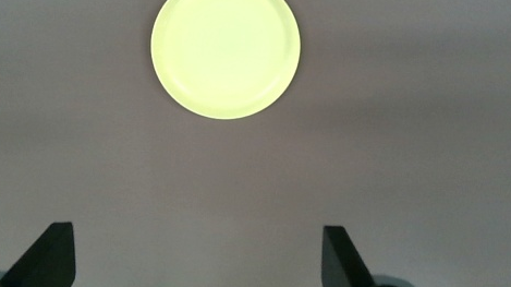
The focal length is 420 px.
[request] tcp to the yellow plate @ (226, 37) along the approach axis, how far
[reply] approximately 38.4 cm
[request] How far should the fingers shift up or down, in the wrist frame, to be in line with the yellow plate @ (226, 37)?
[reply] up: 7.3 cm
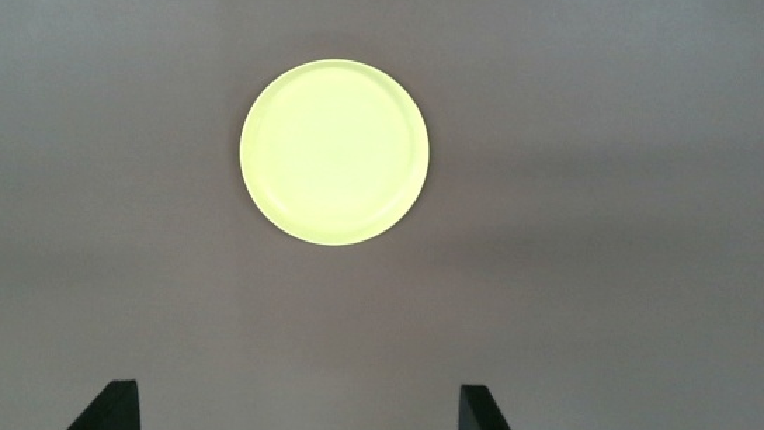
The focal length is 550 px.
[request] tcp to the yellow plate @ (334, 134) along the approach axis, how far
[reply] approximately 39.2 cm
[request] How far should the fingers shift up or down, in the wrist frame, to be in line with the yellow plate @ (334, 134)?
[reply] up: 8.1 cm
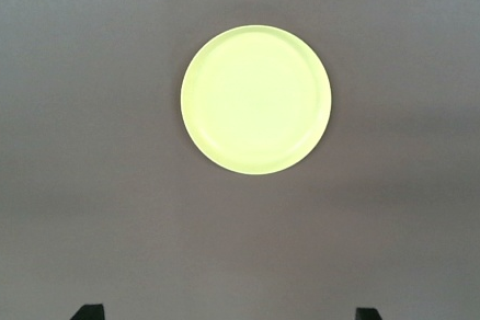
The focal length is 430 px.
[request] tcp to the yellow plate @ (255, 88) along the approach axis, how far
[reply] approximately 38.4 cm
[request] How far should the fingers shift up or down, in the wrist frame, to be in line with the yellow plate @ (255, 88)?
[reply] up: 11.1 cm
